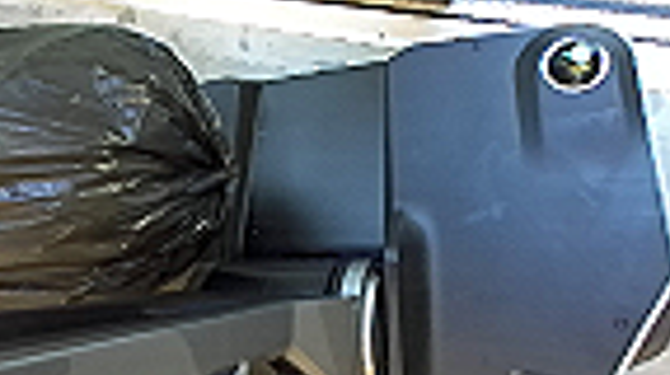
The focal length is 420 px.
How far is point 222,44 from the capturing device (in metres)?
0.917

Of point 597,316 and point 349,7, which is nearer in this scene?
point 597,316

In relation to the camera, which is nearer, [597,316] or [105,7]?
[597,316]

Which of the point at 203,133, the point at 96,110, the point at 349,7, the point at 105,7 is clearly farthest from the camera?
the point at 105,7

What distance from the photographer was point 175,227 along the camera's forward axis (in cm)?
33.5

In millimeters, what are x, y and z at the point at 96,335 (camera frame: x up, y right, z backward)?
(-55, -89, -155)

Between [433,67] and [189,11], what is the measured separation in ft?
2.399

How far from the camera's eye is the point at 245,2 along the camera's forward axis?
3.005 ft

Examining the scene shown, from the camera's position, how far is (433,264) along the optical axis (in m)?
0.409

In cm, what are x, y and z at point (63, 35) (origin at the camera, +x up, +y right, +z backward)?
(11.3, -20.0, -30.5)

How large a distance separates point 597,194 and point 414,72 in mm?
217

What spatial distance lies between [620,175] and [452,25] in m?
0.454

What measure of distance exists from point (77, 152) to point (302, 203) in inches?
11.91

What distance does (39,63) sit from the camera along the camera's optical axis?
280 millimetres

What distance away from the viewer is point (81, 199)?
0.914 feet

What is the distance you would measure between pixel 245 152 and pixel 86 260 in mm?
323

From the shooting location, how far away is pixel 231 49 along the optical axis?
2.971 feet

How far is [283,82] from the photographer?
0.624 metres

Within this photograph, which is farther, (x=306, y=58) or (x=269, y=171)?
(x=306, y=58)

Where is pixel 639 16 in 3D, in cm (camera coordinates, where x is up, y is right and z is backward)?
(25.4, 45.0, -63.9)

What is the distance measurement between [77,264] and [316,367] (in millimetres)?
177

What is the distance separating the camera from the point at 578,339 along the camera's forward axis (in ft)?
1.184

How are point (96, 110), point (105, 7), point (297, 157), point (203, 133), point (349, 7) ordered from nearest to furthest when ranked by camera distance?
point (96, 110) → point (203, 133) → point (297, 157) → point (349, 7) → point (105, 7)
